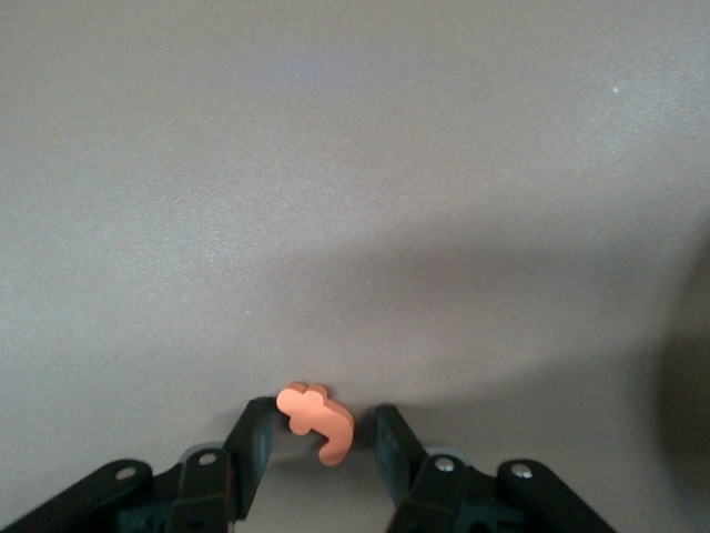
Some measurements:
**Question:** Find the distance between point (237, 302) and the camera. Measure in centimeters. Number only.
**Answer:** 15.5

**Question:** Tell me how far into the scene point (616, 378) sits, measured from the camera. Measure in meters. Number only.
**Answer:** 0.147

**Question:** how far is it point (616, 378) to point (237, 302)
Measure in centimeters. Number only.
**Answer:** 13.5

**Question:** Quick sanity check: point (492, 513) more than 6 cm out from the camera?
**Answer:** Yep

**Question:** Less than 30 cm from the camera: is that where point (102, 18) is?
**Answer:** Yep

